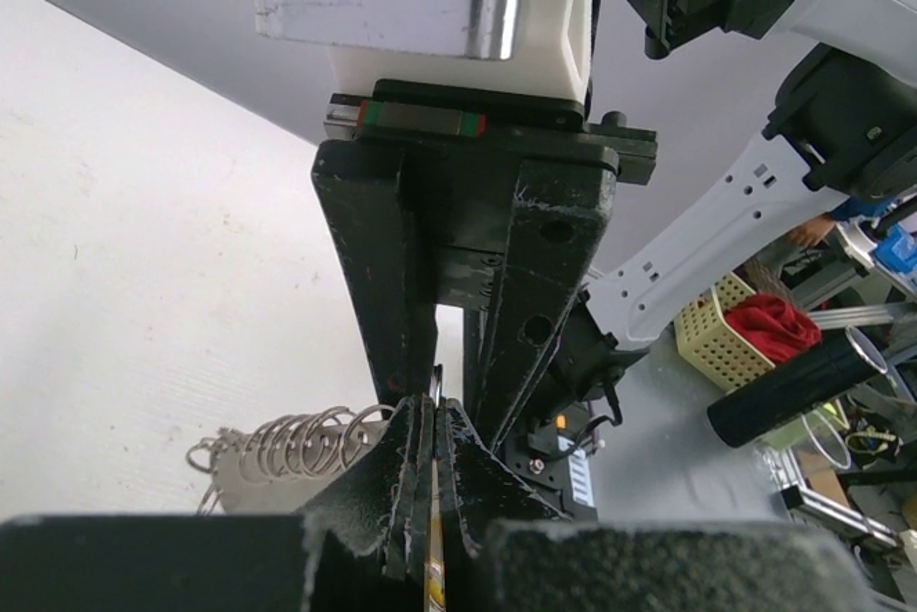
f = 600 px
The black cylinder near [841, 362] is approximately 6.6 centimetres in width.
